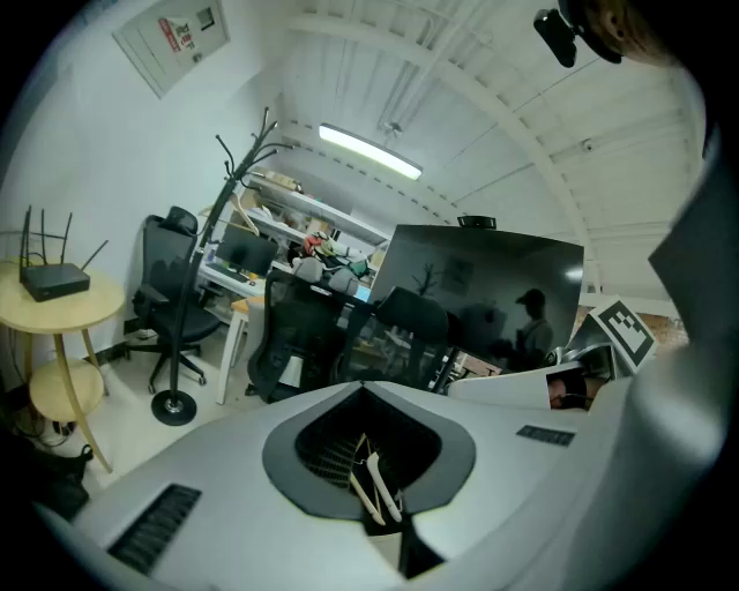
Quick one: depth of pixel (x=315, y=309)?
~78.5 centimetres
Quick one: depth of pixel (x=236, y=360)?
~137.9 centimetres
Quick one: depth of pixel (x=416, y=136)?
~152.6 centimetres
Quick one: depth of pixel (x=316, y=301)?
~77.1 centimetres
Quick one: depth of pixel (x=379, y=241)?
~239.0 centimetres
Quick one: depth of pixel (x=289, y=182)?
~171.1 centimetres
